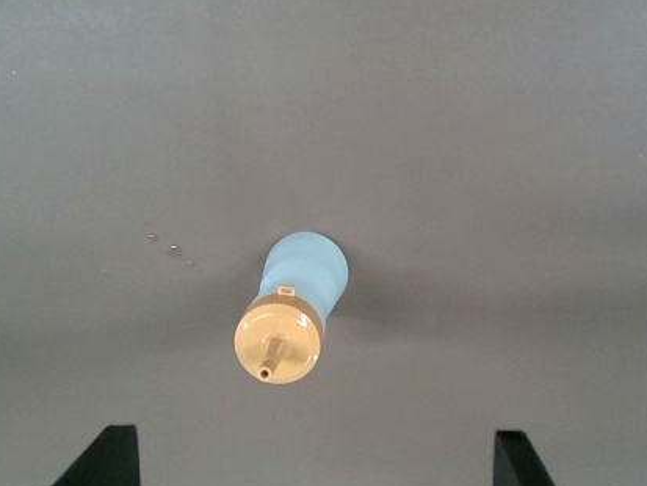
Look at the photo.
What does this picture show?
A light blue bottle with a yellow-orange spouted cap stands on a plain grey surface, with a few clear droplets nearby and two dark gripper fingers at the bottom edge.

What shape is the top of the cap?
Round, with a spout

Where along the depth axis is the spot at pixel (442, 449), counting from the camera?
55.5 centimetres or so.

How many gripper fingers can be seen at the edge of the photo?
There are two gripper fingers.

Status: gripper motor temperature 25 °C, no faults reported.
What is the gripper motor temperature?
25 °C

